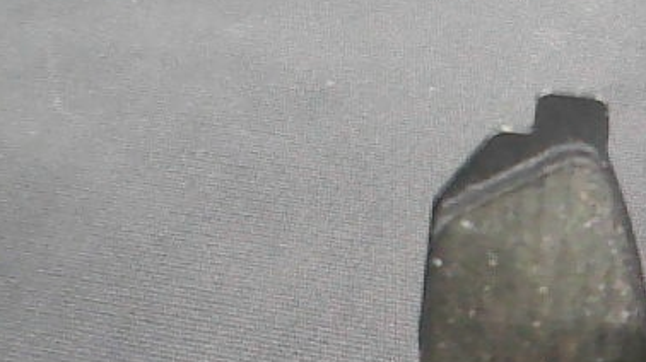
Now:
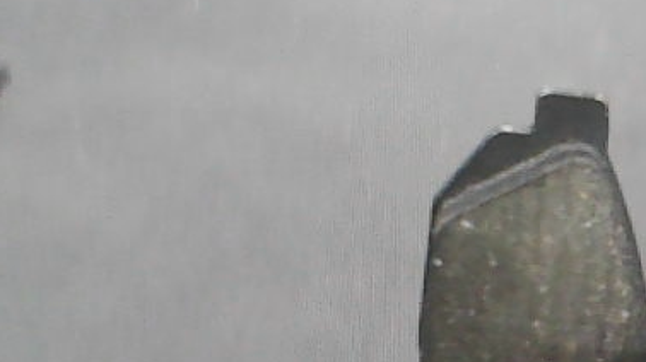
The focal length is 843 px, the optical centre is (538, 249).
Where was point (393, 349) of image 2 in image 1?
[377, 297]
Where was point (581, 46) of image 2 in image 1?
[572, 0]
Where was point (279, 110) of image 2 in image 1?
[262, 57]
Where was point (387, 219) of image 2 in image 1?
[371, 168]
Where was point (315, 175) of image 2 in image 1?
[298, 123]
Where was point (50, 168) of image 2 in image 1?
[25, 111]
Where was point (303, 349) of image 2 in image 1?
[284, 296]
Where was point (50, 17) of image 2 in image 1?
out of view
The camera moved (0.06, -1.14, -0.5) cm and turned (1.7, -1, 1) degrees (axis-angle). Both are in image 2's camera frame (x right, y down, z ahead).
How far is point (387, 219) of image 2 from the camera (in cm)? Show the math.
Same point in image 1: (371, 168)
Lens distortion: small
Without the rotation = (371, 168) rotated by (-1.7, 1, -1) degrees = (385, 196)
Disparity in y = 196 − 219 = -23 px
Pixels from centre = 196 − 249 = -53 px
Depth = (focal length × move down − pixels from centre × move ahead) ÷ disparity = (843 × (-1.14) − (-53) × (-0.5)) ÷ (-23) = (-961.02 − 26.5) ÷ (-23) = -987.52 ÷ (-23) = 42.9 cm
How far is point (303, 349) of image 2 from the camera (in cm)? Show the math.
Same point in image 1: (284, 296)
Lens distortion: small
Without the rotation = (284, 296) rotated by (-1.7, 1, -1) degrees = (301, 325)
Disparity in y = 325 − 349 = -24 px
Pixels from centre = 325 − 249 = 76 px
Depth = (focal length × move down − pixels from centre × move ahead) ÷ disparity = (843 × (-1.14) − 76 × (-0.5)) ÷ (-24) = (-961.02 − (-38)) ÷ (-24) = -923.02 ÷ (-24) = 38.5 cm
